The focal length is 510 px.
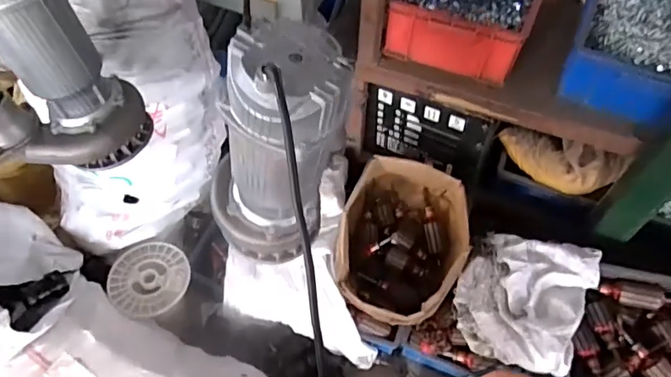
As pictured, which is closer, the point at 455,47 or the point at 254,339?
the point at 455,47

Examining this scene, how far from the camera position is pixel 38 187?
1494 millimetres

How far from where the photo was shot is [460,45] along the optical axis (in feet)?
3.590

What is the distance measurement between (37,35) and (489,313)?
1.022m

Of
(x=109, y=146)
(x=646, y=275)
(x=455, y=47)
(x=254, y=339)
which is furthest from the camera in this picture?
(x=254, y=339)

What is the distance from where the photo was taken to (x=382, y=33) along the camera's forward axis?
1151 millimetres

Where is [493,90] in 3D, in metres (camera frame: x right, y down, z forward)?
(0.357, -0.221, 1.154)

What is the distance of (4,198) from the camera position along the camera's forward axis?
142.8cm

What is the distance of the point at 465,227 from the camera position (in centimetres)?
122.0

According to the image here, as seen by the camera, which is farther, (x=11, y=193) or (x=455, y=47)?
(x=11, y=193)

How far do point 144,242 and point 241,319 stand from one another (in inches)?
13.45

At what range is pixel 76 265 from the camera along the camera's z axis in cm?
131.7

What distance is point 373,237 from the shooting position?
133.5cm

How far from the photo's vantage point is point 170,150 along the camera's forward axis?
117.9cm

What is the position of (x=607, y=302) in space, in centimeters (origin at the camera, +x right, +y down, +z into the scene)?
(65.2, 27.3, 122.3)

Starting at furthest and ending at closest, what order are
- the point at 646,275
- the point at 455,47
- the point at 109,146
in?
1. the point at 646,275
2. the point at 455,47
3. the point at 109,146

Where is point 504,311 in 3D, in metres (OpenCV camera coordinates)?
(0.389, 0.284, 1.175)

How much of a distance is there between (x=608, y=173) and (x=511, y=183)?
0.748 ft

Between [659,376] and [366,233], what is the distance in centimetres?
71.6

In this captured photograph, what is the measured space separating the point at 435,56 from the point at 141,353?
0.957 metres

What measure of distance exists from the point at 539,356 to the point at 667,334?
30.9 cm

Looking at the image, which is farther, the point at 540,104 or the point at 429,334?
the point at 429,334

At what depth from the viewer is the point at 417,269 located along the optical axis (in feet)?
4.187
